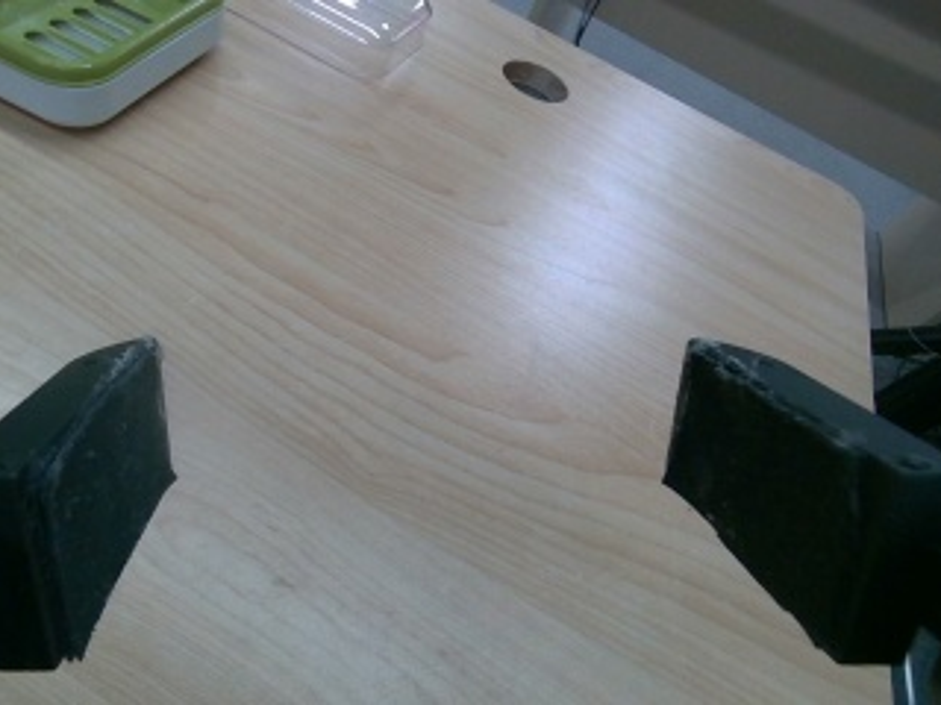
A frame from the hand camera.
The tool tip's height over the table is 11.4cm.
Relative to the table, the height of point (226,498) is 0.0cm.
